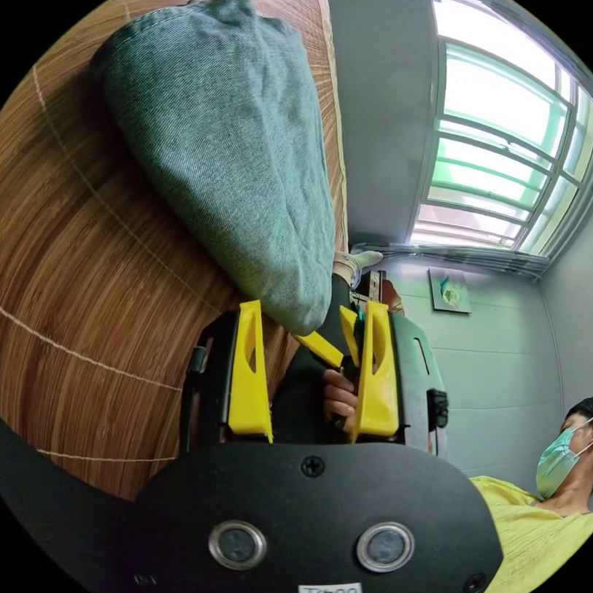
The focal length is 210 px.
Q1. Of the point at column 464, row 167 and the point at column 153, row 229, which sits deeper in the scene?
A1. the point at column 464, row 167

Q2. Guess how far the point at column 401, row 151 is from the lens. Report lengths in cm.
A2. 117.1 centimeters

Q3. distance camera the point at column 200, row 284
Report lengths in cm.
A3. 12.3 centimeters

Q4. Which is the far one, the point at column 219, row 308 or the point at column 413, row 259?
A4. the point at column 413, row 259

